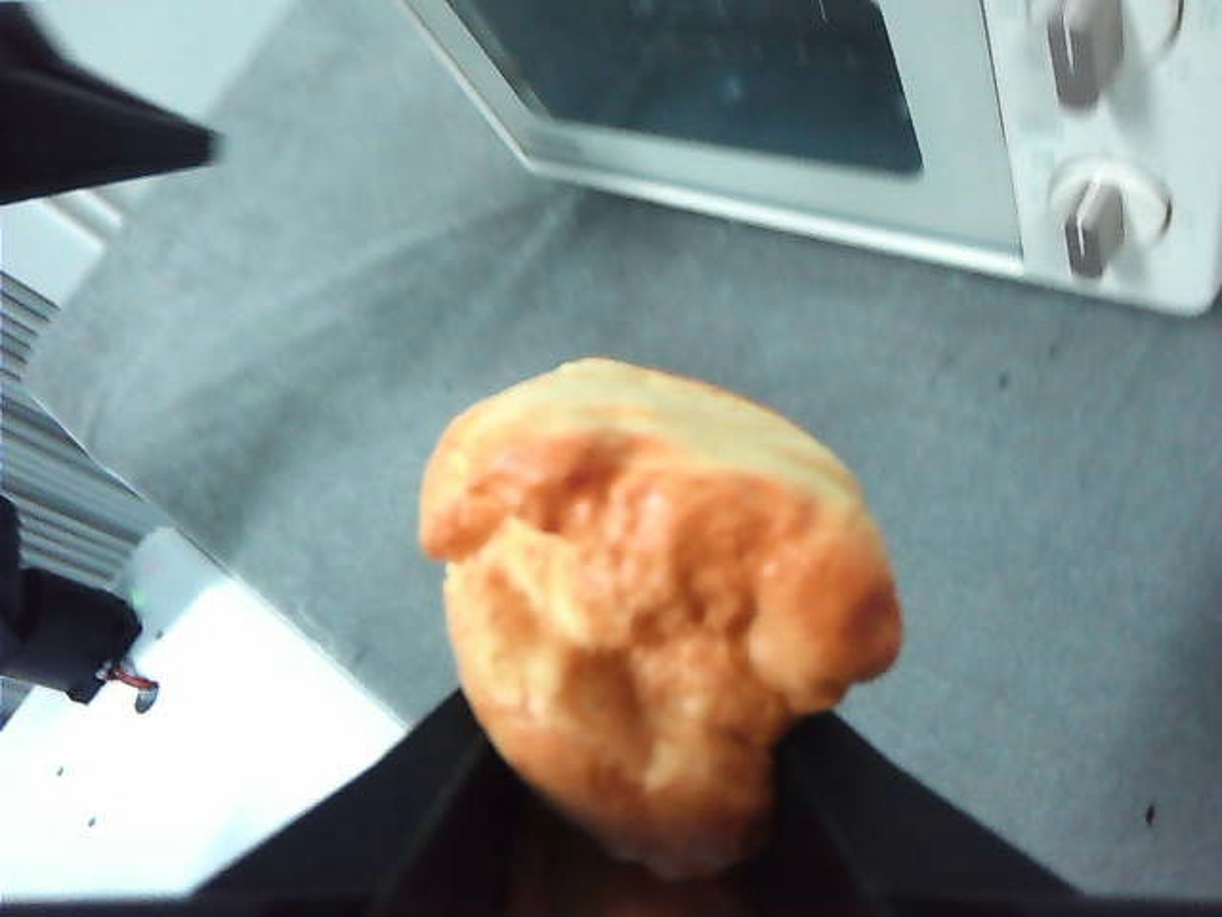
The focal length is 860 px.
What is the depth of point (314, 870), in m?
0.069
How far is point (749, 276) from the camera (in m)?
0.438
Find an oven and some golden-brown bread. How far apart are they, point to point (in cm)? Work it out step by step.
Oven: pixel (804, 115), depth ≈ 33.6 cm
Golden-brown bread: pixel (652, 591), depth ≈ 7.9 cm
Gap in the image plane ≈ 15.9 cm
Depth gap = 33.6 - 7.9 = 25.7 cm
Straight-line distance = √(gap in the image plane² + depth gap²) = √(15.9² + 25.7²) = 30.2 cm
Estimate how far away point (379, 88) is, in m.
0.695
